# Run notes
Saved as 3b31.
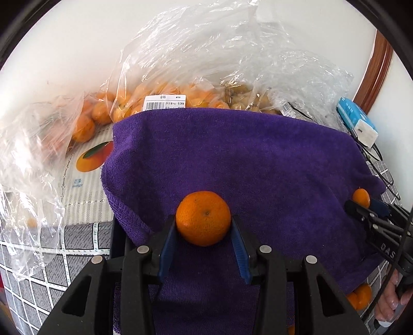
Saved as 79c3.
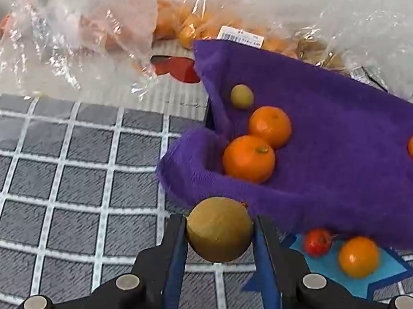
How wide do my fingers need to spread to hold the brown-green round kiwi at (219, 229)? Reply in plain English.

In reality, the brown-green round kiwi at (219, 229) is 2.5 cm wide.

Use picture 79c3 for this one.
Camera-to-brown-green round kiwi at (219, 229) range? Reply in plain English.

Relative to the camera, the brown-green round kiwi at (219, 229) sits at a depth of 10.4 cm.

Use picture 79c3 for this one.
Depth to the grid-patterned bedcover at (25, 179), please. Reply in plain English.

The depth at the grid-patterned bedcover at (25, 179) is 20.7 cm.

